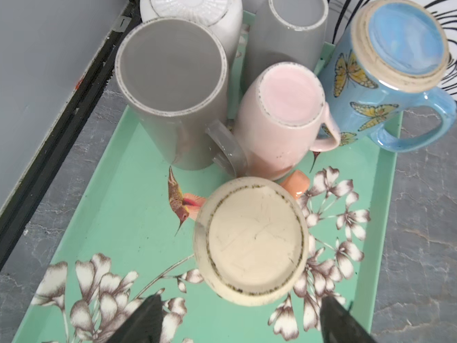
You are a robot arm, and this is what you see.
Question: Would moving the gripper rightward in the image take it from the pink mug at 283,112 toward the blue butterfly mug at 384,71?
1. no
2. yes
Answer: 2. yes

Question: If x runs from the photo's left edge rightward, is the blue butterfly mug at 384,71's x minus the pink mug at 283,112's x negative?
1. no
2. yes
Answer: 1. no

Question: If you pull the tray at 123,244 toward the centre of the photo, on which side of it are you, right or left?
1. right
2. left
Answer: 1. right

